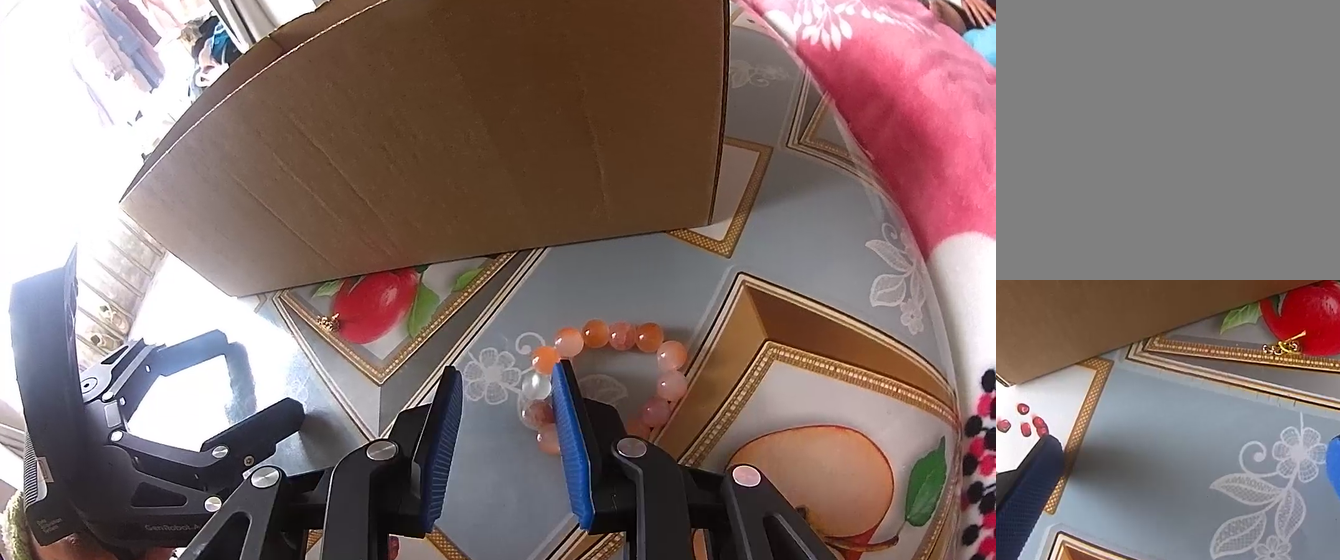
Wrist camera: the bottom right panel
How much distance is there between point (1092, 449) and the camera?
0.392ft

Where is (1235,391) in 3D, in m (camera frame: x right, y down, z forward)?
(0.026, -0.011, 0.122)

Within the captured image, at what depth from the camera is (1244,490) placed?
110mm

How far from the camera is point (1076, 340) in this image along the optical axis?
11.4cm

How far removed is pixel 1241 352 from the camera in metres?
0.13

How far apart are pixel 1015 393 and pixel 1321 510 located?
0.13m

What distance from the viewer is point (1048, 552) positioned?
108 mm

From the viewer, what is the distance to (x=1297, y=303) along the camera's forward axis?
13.2 centimetres

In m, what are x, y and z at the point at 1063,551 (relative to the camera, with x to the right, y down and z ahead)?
(-0.038, 0.049, 0.108)

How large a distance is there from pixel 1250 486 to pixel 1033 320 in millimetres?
92

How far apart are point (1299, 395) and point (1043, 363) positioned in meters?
0.10

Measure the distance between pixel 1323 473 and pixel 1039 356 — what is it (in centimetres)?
11.4

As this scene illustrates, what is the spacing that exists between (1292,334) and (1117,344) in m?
0.07

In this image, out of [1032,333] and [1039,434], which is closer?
[1032,333]

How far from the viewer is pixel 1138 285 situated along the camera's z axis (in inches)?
3.80

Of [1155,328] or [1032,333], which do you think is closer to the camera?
[1032,333]

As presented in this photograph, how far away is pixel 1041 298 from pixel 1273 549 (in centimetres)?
11.0

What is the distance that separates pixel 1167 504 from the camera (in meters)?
0.11

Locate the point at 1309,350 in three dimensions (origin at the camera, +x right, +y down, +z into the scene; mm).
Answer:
(59, -28, 125)

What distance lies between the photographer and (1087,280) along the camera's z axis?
8.7 cm
